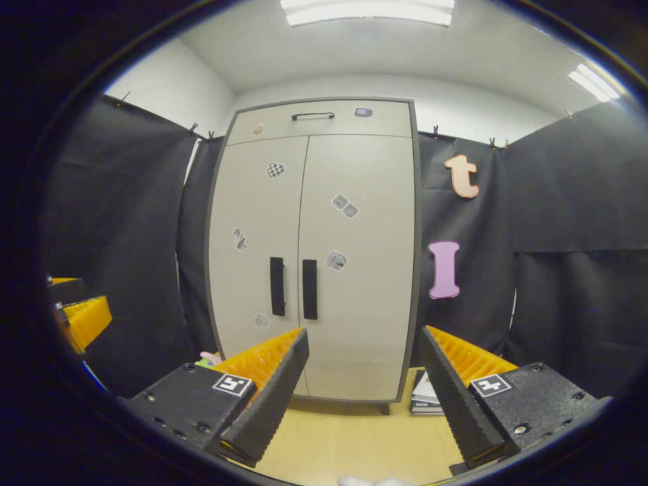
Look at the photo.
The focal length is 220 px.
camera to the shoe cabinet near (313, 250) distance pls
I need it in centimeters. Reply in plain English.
That's 47.5 cm.
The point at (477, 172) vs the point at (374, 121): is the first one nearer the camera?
No.
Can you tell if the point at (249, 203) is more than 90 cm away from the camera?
No.
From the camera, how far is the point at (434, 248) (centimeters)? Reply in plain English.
It's roughly 92.3 cm from the lens.
